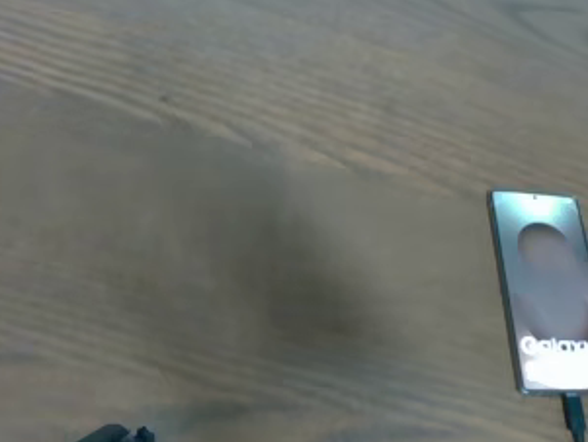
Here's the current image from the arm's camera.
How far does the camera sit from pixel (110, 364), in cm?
approx. 38.3 cm
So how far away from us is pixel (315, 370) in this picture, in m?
approx. 0.395 m
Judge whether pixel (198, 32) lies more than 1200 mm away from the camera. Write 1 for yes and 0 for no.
0
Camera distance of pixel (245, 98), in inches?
approx. 19.6 in
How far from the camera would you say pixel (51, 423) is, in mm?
approx. 363 mm
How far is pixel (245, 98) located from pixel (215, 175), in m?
approx. 0.074 m
